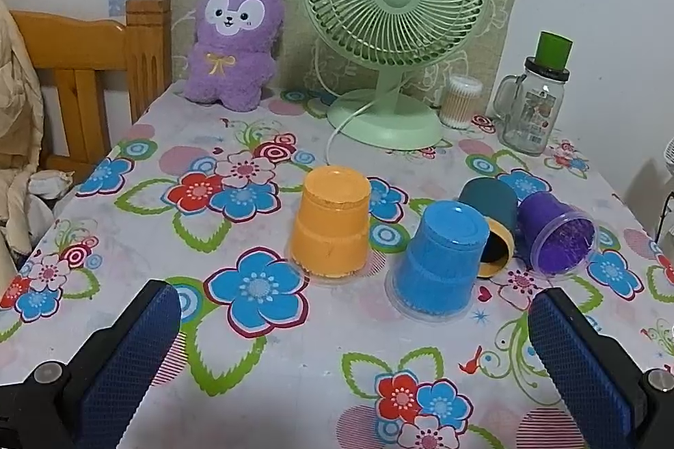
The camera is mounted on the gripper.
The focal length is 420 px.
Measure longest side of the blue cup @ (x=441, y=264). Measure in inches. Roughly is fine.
4 in

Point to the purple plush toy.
(x=234, y=35)

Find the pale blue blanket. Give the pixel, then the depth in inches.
Not found

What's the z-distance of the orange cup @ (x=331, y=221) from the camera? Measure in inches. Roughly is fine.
12 in

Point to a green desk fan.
(x=395, y=15)

